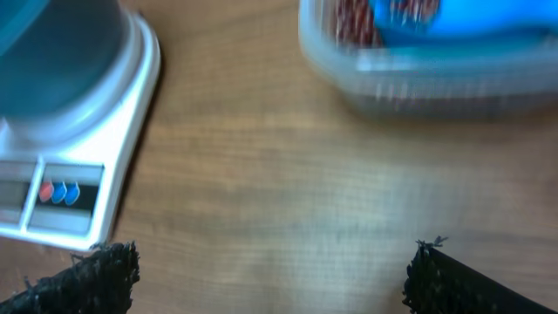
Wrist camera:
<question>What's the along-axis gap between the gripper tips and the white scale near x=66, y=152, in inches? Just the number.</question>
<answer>5.3</answer>
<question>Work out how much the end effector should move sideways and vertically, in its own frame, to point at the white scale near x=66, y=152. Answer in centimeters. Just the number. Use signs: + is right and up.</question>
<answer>-17.1, -2.1</answer>
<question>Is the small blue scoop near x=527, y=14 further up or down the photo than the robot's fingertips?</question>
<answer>up</answer>
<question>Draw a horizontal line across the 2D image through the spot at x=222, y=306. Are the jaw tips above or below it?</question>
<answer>above</answer>
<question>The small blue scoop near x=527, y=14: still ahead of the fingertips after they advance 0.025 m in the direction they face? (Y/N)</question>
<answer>Y</answer>
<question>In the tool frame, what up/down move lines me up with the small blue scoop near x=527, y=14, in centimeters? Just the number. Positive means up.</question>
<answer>7.6</answer>
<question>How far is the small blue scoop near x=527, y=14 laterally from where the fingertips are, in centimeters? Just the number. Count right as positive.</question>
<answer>9.6</answer>
